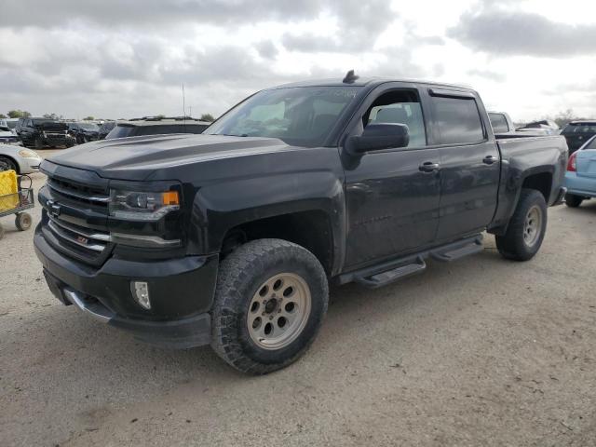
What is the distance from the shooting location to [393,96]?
13.1 feet

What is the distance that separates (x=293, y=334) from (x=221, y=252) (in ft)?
2.40

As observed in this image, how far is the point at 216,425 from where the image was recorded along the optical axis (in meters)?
2.65

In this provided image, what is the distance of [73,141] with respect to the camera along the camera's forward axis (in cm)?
2716

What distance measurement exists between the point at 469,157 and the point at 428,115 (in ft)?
1.96

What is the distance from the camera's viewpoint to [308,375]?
124 inches

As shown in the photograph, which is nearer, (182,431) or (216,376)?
(182,431)

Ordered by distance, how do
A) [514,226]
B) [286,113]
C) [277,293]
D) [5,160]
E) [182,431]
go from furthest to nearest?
[5,160] → [514,226] → [286,113] → [277,293] → [182,431]

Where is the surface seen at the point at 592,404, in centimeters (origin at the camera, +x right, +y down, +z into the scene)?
(170, 105, 281)

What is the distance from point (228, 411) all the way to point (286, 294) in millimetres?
827

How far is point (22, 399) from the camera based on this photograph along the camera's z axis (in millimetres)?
2895

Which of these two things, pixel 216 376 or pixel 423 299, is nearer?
pixel 216 376

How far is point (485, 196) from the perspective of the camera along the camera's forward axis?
4.69 metres

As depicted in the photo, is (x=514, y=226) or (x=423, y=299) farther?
(x=514, y=226)

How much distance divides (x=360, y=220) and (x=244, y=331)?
1.18m

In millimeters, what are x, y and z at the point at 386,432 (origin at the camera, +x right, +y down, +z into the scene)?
(465, 1106, 2570)

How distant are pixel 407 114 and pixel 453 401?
2.32 m

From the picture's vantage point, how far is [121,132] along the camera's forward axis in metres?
11.3

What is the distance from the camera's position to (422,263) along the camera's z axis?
4.13 metres

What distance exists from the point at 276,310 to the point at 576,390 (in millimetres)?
1904

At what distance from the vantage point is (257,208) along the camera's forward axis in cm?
285

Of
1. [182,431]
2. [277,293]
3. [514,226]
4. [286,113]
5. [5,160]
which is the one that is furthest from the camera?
[5,160]

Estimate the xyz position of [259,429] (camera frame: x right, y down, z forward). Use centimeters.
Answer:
(-21, 111, 260)
